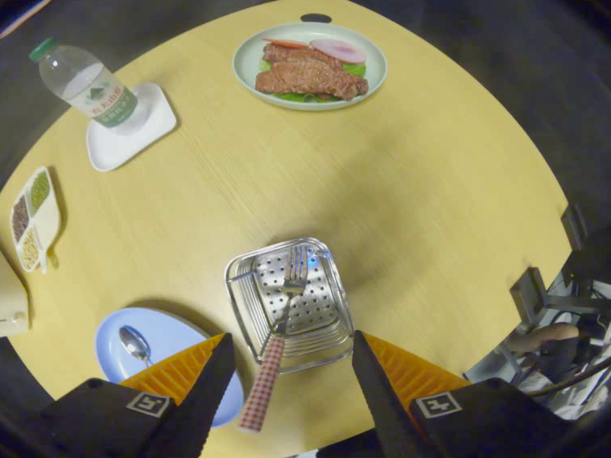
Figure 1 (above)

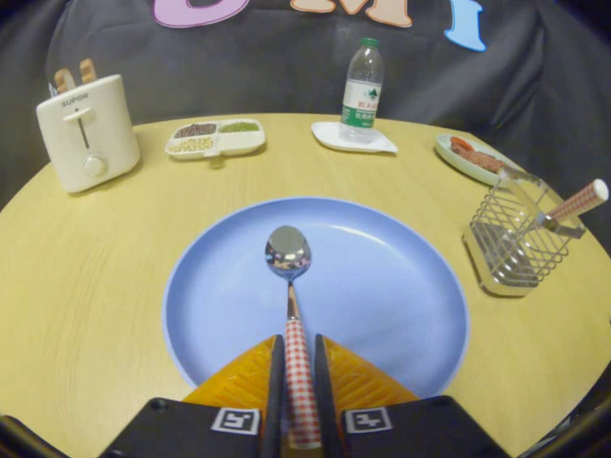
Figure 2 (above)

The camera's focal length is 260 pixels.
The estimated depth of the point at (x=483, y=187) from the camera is 389 mm.
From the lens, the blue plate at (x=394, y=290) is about 186 mm away.
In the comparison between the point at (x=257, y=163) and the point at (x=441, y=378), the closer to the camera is the point at (x=441, y=378).
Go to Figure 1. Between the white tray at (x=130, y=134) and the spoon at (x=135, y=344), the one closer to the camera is the spoon.
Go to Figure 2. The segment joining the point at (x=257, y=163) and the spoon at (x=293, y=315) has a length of 257 mm.
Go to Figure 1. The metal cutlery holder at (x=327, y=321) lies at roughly 253 mm from the camera.
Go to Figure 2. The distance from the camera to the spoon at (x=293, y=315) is 156 mm.
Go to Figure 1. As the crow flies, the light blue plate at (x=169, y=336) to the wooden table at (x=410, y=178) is 352 mm.
